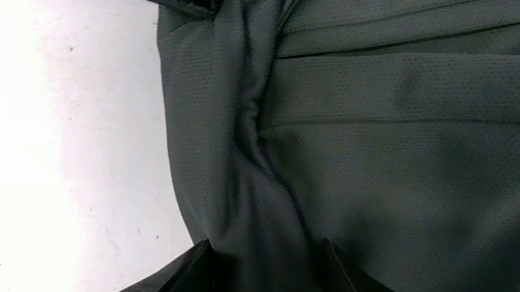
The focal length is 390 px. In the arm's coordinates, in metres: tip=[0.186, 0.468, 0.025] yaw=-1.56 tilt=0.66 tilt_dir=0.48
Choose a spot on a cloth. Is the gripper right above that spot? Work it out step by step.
Cloth: pixel (394, 114)
Spot straight below the gripper: (266, 252)
Gap right in the picture ~ 0.043 m
Gap up in the picture ~ 0.053 m
Picture right, in the arm's axes = (cos(yaw), sin(yaw)) = (cos(-1.56), sin(-1.56)) = (0.011, -1.000)
Picture up, in the arm's axes = (-sin(yaw), cos(yaw)) = (1.000, 0.011)
Move = gap right * picture right + gap up * picture up = 0.043 * (0.011, -1.000) + 0.053 * (1.000, 0.011) = (0.053, -0.042) m
Goal = tip + move = (0.186, 0.468) + (0.053, -0.042) = (0.239, 0.426) m
Length of the move = sqrt(0.053**2 + (-0.042)**2) = 0.068 m
Lined up (within 0.02 m)? 0.068 >= 0.02, so no
